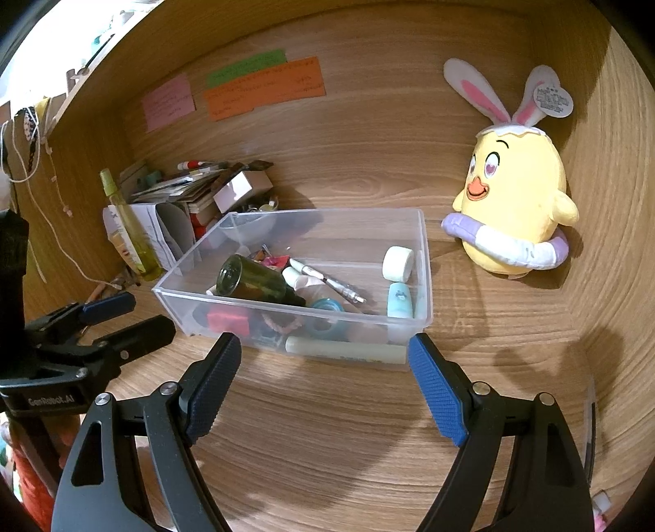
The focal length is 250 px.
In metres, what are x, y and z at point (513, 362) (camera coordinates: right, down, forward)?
(0.174, 0.082, 0.173)

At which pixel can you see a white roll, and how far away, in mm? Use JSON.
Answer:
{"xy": [398, 258], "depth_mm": 261}

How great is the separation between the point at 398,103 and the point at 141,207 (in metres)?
0.410

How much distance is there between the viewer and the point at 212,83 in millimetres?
310

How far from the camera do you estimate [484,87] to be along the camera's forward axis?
7.76 inches

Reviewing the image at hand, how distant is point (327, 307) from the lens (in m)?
0.233

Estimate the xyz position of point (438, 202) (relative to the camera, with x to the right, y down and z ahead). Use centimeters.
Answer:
(17.9, -10.9, 35.4)

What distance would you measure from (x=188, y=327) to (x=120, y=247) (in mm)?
262

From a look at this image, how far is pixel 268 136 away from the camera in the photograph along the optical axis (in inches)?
14.20

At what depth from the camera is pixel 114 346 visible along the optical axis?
3.70 inches

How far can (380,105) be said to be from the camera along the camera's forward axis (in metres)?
0.289

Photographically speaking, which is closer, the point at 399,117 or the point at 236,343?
the point at 236,343

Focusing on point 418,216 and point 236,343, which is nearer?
point 236,343

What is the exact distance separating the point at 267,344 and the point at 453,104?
0.377m

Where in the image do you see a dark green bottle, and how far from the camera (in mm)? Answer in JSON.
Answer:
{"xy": [253, 280], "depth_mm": 205}

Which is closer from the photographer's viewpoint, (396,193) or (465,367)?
(465,367)

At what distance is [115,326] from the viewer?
0.987 ft

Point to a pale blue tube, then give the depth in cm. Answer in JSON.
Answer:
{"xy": [398, 300], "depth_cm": 24.1}

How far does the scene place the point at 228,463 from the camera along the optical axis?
0.150 meters

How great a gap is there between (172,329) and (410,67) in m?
0.388
